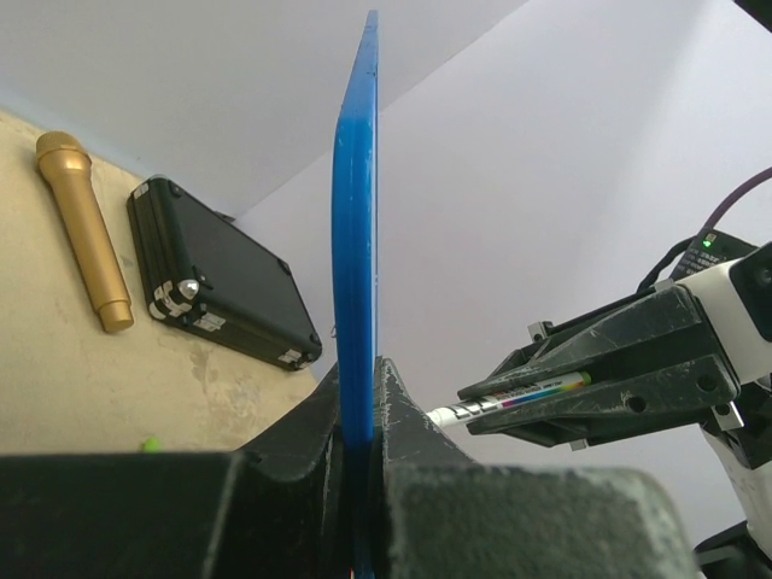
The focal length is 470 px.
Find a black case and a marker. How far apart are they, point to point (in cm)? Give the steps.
Black case: at (215, 286), depth ≈ 54.8 cm
Marker: at (460, 413), depth ≈ 22.6 cm
Gap across the image ≈ 24.9 cm
Depth gap = 54.8 − 22.6 = 32.2 cm
Straight-line distance = √(gap across the image² + depth gap²) = √(24.9² + 32.2²) = 40.7 cm
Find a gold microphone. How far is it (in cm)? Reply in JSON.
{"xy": [63, 159], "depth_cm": 48.0}
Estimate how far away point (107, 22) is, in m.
0.511
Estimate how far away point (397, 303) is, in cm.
85.0
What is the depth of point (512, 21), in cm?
89.2
